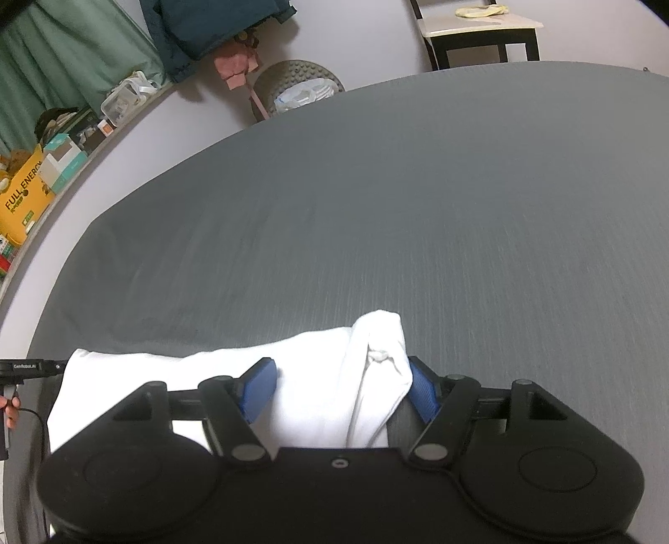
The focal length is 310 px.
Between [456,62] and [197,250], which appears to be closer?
[197,250]

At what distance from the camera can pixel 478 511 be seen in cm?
4.2

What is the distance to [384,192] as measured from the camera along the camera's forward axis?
202 millimetres

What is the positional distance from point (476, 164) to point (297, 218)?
13.2 centimetres

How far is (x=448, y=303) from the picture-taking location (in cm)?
14.3

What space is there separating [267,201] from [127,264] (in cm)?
21.3

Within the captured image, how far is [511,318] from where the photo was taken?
0.415 ft

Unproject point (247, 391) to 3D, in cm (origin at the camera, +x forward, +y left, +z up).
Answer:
(9.6, 3.1, -3.3)

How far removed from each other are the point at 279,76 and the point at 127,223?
1193 millimetres

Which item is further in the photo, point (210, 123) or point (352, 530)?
point (210, 123)

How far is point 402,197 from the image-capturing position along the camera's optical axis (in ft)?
0.635

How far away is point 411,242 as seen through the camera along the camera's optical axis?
0.562 feet

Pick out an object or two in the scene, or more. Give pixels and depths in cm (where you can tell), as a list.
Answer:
- folded white garment [317,376]
- dark blue garment [218,25]
- dark grey bed sheet [418,209]: 18.3 cm
- round woven basket [297,85]: 117.4 cm

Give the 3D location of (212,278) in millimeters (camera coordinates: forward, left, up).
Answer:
(221, 97, 9)

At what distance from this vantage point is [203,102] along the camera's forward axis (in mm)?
1071

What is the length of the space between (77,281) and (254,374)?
51.4 centimetres

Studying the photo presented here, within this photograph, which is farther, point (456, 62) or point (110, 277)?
point (456, 62)

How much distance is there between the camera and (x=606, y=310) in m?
0.106
